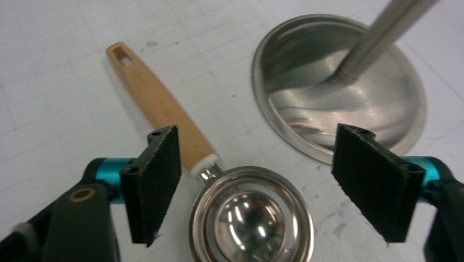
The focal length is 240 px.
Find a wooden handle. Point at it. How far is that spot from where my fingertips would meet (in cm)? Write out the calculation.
Where the fingertips would meet: pixel (250, 144), depth ≈ 11.2 cm
Wooden handle: pixel (163, 111), depth ≈ 15.6 cm
Forward = object depth - fingertip depth = 15.6 - 11.2 = 4.4 cm
Right of the fingertips ≈ -5.3 cm
Down from the fingertips ≈ -1.9 cm
Straight-line distance = √(forward² + right² + down²) = √(4.4² + (-5.3)² + (-1.9)²) = 7.1 cm
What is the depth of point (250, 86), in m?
0.188
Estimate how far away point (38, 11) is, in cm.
20.1
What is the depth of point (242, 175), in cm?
15.1
